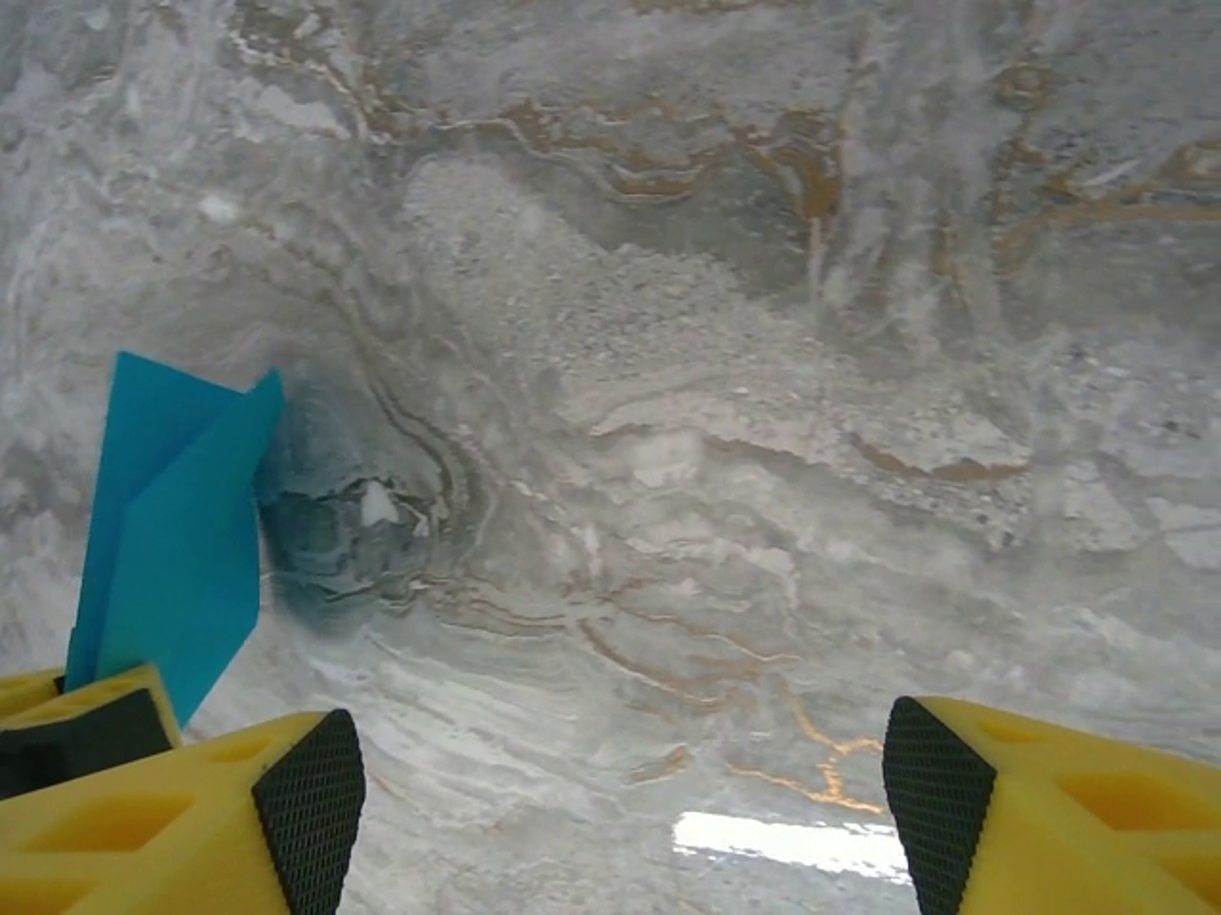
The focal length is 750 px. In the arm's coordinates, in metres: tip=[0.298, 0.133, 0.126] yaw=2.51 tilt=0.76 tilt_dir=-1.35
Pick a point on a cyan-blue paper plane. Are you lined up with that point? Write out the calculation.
Cyan-blue paper plane: at (172, 557)
Spot straight below the gripper: (883, 604)
Offset right in the picture ≈ -0.228 m
Offset up in the picture ≈ 0.008 m
Picture right, in the arm's axes = (cos(yaw), sin(yaw)) = (cos(2.51), sin(2.51)) = (-0.807, 0.590)
Picture up, in the arm's axes = (-sin(yaw), cos(yaw)) = (-0.590, -0.807)
Move = offset right * picture right + offset up * picture up = -0.228 * (-0.807, 0.590) + 0.008 * (-0.590, -0.807) = (0.179, -0.141) m
New position = tip + move = (0.298, 0.133) + (0.179, -0.141) = (0.477, -0.008) m
Length of the move = sqrt(0.179^2 + (-0.141)^2) = 0.228 m
Lined up (within 0.02 m)? 0.228 >= 0.02, so no
